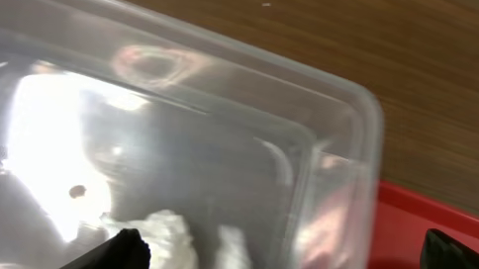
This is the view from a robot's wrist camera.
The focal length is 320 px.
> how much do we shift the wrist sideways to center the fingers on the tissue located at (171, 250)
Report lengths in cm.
left 6.5 cm
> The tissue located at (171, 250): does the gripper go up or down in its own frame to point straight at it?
down
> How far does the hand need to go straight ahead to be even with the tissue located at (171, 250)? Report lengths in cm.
6.5 cm
